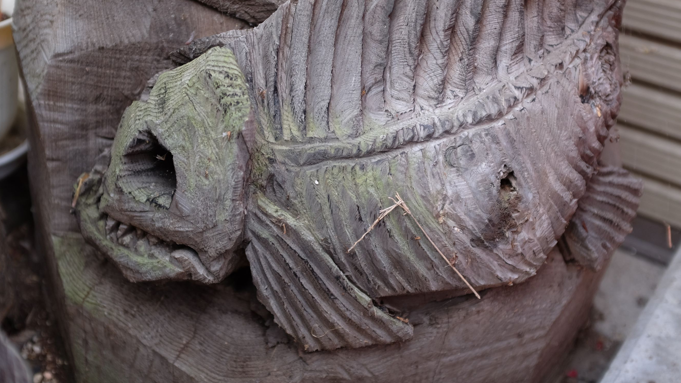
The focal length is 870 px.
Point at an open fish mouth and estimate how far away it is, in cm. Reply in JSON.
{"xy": [135, 244], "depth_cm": 66.1}
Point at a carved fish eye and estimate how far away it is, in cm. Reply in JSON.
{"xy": [148, 171], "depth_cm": 66.7}
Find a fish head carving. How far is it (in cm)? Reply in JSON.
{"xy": [175, 176], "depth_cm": 67.6}
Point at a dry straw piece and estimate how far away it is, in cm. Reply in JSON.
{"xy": [407, 211], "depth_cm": 59.3}
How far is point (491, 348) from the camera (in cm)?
68.9
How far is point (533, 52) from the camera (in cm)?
64.2
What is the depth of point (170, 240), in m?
0.640
